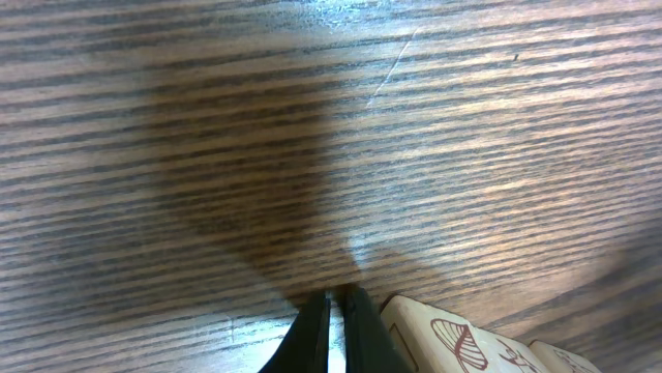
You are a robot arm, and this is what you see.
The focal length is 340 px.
Quick one: depth of the surface at (142, 208)?
1: 13 centimetres
2: 3 centimetres
3: 5 centimetres
4: 8 centimetres
4

The surface at (133, 46) vs the surface at (414, 208): is the first one nearer the camera?
1: No
2: Yes
2

does the surface at (382, 170) sit further than 10 centimetres away from the lens
1: Yes
2: No
2

Tell me the distance from the viewpoint to the surface at (161, 241).
1: 46 centimetres
2: 26 centimetres
3: 14 centimetres
4: 8 centimetres
4

Distance of the surface at (190, 268) from the lens?
1: 35 centimetres
2: 22 centimetres
3: 14 centimetres
4: 8 centimetres
4

If I'm looking through this camera, how far away is the surface at (160, 148)?
1: 5 centimetres
2: 7 centimetres
3: 3 centimetres
4: 2 centimetres
2

